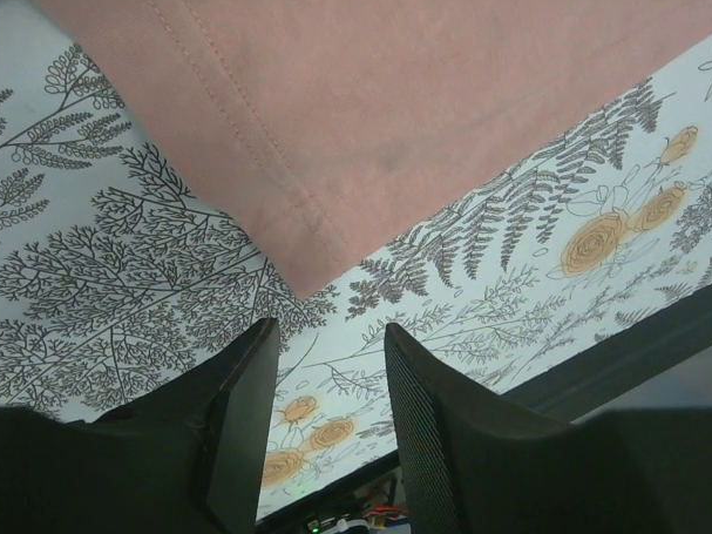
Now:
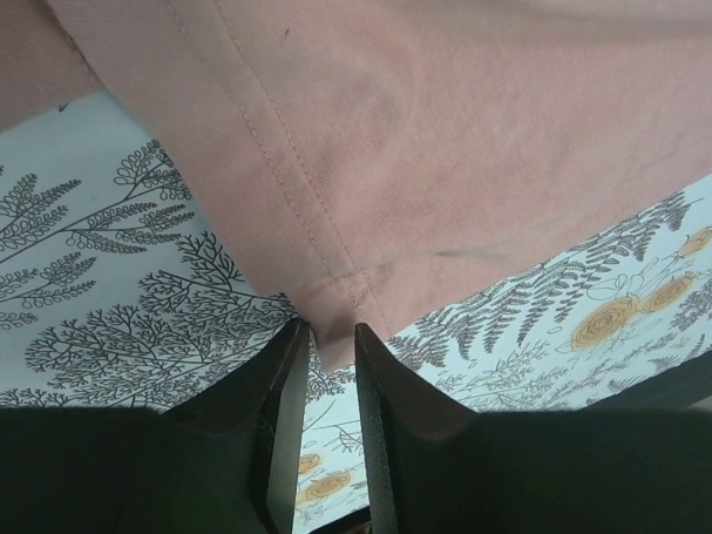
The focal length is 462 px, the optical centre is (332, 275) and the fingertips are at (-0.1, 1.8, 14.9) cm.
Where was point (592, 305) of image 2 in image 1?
[577, 223]
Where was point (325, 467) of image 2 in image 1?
[324, 412]
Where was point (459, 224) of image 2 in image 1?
[390, 117]
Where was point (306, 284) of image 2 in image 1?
[255, 194]
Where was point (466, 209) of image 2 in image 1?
[396, 101]
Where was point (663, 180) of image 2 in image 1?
[621, 67]
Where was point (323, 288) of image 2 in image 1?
[270, 199]
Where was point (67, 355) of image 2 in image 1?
[36, 282]
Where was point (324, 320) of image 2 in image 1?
[282, 246]
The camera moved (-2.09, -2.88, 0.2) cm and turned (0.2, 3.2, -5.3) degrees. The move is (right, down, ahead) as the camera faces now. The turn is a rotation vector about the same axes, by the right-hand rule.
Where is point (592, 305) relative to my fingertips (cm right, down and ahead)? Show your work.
In image 1: (577, 223)
Lens distortion: small
Corrected for the turn = (577, 223) rotated by (-0.2, -3.2, 5.3) degrees = (548, 247)
Disparity in y = 247 − 305 = -58 px
Pixels from centre = 247 − 275 = -28 px
Depth = (focal length × move down − pixels from centre × move ahead) ÷ disparity = (462 × (-2.88) − (-28) × 0.2) ÷ (-58) = (-1330.56 − (-5.6)) ÷ (-58) = -1324.96 ÷ (-58) = 22.8 cm
Right of the camera ≈ 13.0 cm
Down from the camera ≈ 1.5 cm
Offset = (right, down, depth) − fingertips = (13.0, 1.5, 22.8) − (-0.1, 1.8, 14.9) = (13.1, -0.3, 7.9) cm
Between the fingers? no
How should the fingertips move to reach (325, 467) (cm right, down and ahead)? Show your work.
In image 1: (324, 412)
Lens distortion: small
Corrected for the turn = (324, 412) rotated by (-0.2, -3.2, 5.3) degrees = (285, 412)
Disparity in y = 412 − 467 = -55 px
Pixels from centre = 412 − 275 = 137 px
Depth = (focal length × move down − pixels from centre × move ahead) ÷ disparity = (462 × (-2.88) − 137 × 0.2) ÷ (-55) = (-1330.56 − 27.4) ÷ (-55) = -1357.96 ÷ (-55) = 24.7 cm
Right of the camera = (x − centre x) × depth ÷ focal length = (325 − 332) × 24.7 ÷ 462 = -0.4 cm
Down from the camera = (y − centre y) × depth ÷ focal length = (467 − 275) × 24.7 ÷ 462 = 10.3 cm
Offset = (right, down, depth) − fingertips = (-0.4, 10.3, 24.7) − (-0.1, 1.8, 14.9) = (-0.3, 8.5, 9.8) cm
Between the fingers? no
